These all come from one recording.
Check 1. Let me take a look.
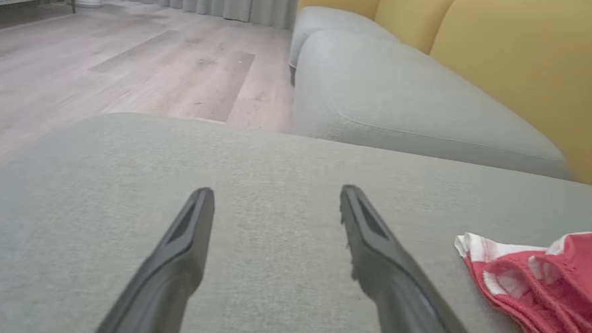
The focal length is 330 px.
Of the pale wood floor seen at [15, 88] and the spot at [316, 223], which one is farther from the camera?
The pale wood floor seen at [15, 88]
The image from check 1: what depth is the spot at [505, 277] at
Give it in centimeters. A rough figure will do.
25 centimetres
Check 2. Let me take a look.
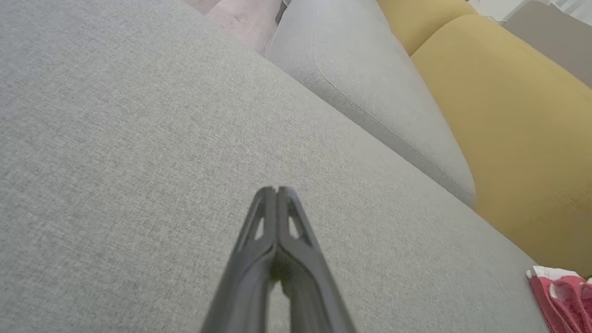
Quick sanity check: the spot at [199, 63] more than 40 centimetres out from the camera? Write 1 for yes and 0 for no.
0
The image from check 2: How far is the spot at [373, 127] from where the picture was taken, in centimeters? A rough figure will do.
68 centimetres
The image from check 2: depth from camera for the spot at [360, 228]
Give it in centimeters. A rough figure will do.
28 centimetres
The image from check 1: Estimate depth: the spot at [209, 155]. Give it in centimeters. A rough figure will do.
36 centimetres
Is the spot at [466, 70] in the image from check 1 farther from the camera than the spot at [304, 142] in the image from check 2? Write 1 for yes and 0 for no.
1
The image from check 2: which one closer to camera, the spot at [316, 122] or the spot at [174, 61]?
The spot at [174, 61]
